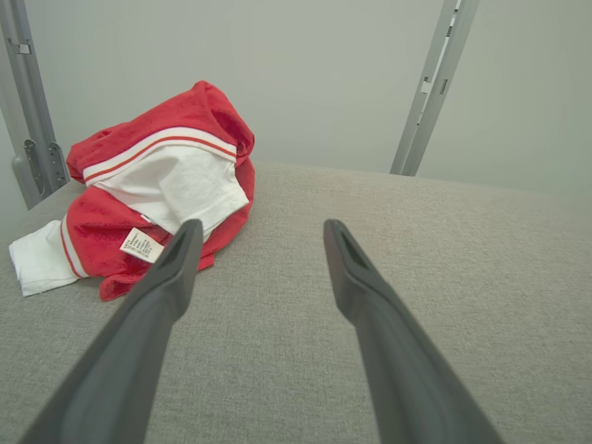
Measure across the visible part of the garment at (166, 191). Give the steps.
Real span: about 23.6 cm
Opposite edges: (15, 268), (250, 150)
Apparent span = sqrt((250 - 15)^2 + (268 - 150)^2) = 263 px
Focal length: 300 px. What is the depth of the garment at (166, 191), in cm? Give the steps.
Distance = focal length * real span / apparent span = 300 * 23.6 / 263 = 26.9 cm
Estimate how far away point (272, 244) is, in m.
0.312
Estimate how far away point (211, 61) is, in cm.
72.9
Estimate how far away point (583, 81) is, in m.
0.664
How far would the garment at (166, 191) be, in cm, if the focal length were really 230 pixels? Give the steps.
Distance = focal length * real span / apparent span = 230 * 23.6 / 263 = 20.6 cm
